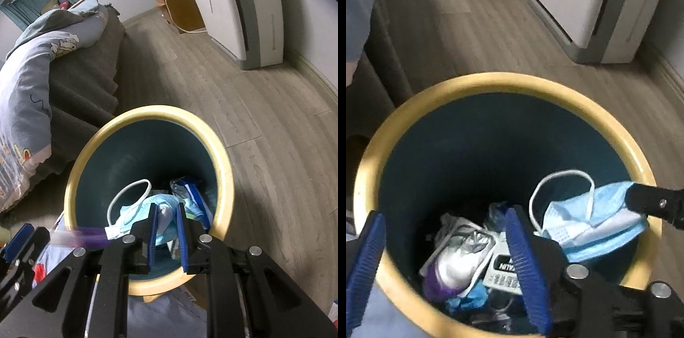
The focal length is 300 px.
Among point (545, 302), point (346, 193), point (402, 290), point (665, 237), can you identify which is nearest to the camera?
point (545, 302)

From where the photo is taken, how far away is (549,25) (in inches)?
33.80

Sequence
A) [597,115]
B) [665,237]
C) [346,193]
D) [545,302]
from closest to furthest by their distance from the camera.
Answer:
[545,302]
[597,115]
[346,193]
[665,237]

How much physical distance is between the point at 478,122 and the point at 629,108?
0.555 meters

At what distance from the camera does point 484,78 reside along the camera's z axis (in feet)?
0.945

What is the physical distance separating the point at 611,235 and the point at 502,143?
0.637 ft

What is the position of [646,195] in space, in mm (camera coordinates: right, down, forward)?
(86, 18, 179)

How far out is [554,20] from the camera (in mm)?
835

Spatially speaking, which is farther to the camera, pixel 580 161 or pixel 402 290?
pixel 580 161

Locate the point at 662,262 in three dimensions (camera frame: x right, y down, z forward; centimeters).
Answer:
(30.1, 18.6, 51.8)

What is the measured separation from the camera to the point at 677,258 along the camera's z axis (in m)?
0.529

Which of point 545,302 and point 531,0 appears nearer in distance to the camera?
point 545,302

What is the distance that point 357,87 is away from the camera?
12.66 inches

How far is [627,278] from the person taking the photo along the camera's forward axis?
21.4cm

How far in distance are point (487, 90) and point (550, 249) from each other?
225 mm

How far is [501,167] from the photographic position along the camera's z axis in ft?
1.258

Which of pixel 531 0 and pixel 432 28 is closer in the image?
pixel 432 28

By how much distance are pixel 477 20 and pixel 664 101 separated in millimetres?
618

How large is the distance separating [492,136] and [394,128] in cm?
12.4

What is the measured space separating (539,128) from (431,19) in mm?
668

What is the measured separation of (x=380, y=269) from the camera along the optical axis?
0.173m

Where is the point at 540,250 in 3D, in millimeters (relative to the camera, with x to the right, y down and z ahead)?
(9, 27, 96)

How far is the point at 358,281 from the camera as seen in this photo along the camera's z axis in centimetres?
7.4
